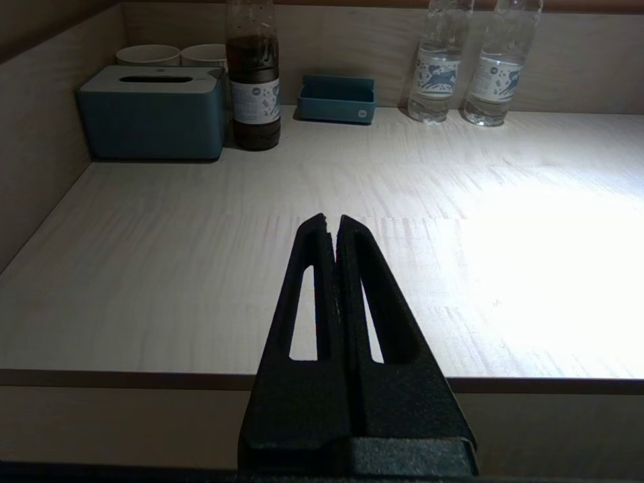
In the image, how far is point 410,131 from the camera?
667mm

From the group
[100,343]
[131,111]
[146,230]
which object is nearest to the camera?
[100,343]

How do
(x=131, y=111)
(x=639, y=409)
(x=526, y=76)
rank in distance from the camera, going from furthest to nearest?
(x=526, y=76) → (x=131, y=111) → (x=639, y=409)

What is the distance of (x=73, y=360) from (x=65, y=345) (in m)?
0.018

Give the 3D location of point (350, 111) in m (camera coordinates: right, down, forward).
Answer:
(0.041, -0.195, 0.662)

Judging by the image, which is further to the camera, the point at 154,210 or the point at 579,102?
the point at 579,102

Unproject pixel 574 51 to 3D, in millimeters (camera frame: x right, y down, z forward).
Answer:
(388, -294, 699)

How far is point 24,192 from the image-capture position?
401 millimetres

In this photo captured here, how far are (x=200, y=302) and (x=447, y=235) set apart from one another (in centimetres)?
25.7

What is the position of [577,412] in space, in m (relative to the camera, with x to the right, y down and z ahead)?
(0.201, 0.135, 0.354)

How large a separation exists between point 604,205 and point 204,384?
485 mm

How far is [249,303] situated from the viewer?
36.2cm

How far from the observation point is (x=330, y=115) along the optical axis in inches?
26.29

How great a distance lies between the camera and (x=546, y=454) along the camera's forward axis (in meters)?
0.395

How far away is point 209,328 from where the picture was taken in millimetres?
338

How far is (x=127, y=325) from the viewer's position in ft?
1.099

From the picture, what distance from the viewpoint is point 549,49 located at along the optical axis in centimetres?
69.5

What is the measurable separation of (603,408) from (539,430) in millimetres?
50

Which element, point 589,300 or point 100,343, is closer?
point 100,343

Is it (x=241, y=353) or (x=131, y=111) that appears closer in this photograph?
(x=241, y=353)

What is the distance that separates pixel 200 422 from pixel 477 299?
0.253 meters

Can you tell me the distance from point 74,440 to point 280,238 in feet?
0.831

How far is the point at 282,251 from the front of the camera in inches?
16.47
